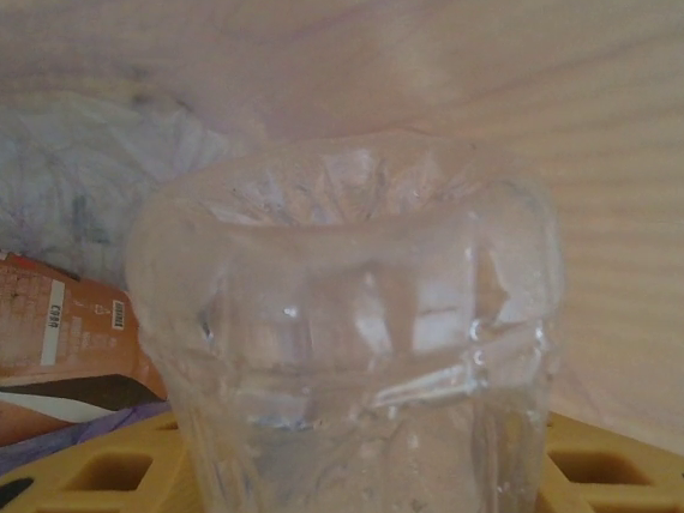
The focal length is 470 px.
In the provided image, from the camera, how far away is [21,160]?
0.16 metres

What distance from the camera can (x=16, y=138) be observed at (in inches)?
6.24

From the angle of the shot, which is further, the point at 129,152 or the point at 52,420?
the point at 129,152

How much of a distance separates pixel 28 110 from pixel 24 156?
1.6 centimetres

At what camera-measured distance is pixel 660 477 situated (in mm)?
61

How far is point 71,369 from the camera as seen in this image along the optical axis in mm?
133

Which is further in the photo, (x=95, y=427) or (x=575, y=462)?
(x=95, y=427)

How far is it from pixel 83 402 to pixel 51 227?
0.07 m

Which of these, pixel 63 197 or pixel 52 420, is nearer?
pixel 52 420

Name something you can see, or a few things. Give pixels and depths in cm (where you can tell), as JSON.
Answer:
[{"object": "clear plastic bottle", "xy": [351, 361]}, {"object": "orange-brown pack", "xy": [39, 325], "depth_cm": 12.8}]

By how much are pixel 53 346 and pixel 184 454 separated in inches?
3.22

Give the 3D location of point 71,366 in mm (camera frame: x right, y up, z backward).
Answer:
(-77, -31, -133)

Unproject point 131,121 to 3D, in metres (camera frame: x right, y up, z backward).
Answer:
(-0.078, 0.050, -0.172)

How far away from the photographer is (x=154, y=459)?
0.232 feet

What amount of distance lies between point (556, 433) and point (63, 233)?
0.17 meters

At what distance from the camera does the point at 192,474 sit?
69 millimetres

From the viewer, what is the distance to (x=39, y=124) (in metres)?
0.16

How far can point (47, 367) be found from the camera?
129 mm
